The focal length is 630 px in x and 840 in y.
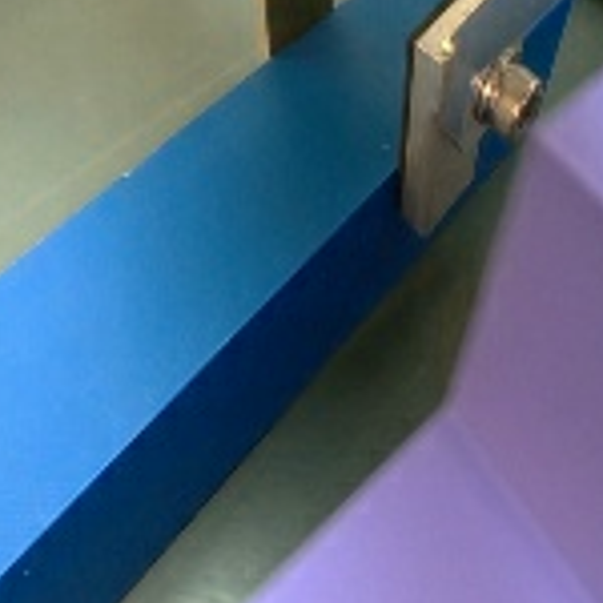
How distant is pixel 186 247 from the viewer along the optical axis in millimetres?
117

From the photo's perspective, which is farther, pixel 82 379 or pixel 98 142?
pixel 98 142

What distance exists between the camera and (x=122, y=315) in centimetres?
11.0

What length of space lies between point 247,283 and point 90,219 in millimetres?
33

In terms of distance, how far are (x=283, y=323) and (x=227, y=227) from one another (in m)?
0.02

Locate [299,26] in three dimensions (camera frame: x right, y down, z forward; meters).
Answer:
(0.000, -0.049, 0.147)

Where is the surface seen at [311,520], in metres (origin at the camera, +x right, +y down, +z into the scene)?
(0.002, 0.035, 0.137)

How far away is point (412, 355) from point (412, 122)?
5.4 cm

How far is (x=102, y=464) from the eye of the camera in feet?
0.32

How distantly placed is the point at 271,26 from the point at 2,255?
0.08 m

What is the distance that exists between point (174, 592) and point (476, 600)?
81 mm

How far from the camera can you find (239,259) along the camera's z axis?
115mm

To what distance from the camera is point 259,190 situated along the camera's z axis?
12.2 cm

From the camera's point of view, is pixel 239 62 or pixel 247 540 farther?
pixel 239 62

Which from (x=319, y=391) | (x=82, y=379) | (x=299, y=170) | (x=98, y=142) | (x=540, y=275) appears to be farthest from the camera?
(x=98, y=142)

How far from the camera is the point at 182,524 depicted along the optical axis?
0.430ft

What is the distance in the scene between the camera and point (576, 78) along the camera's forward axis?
201 mm

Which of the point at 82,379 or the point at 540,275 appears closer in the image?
the point at 540,275

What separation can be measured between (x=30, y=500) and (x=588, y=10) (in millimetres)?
213

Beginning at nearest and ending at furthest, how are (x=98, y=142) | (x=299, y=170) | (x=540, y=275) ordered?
(x=540, y=275), (x=299, y=170), (x=98, y=142)

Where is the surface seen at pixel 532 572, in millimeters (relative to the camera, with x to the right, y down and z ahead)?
(24, 21, 65)

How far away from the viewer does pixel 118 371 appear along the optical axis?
105mm

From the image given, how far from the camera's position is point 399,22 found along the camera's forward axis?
0.15 m
